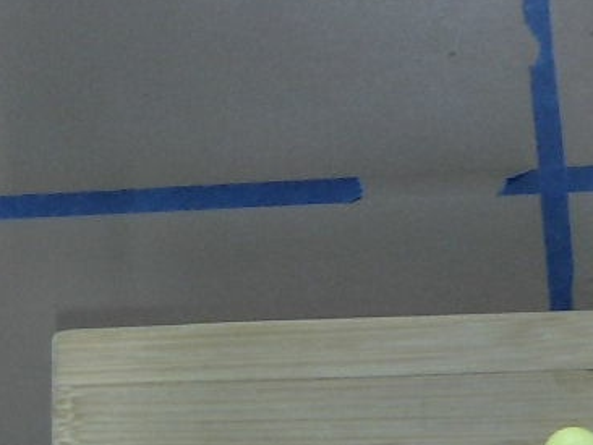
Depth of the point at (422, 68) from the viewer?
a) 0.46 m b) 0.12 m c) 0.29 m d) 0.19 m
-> c
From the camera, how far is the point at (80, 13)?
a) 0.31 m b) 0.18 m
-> a
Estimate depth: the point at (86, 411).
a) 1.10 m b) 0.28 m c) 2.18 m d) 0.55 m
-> b
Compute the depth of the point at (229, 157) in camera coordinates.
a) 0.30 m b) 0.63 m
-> a
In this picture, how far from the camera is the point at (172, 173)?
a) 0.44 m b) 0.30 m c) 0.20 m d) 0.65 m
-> b
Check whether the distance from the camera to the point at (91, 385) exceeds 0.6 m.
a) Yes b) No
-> b
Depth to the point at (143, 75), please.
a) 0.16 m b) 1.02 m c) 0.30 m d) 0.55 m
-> c
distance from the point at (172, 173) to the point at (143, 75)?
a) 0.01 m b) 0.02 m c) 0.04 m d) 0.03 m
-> c
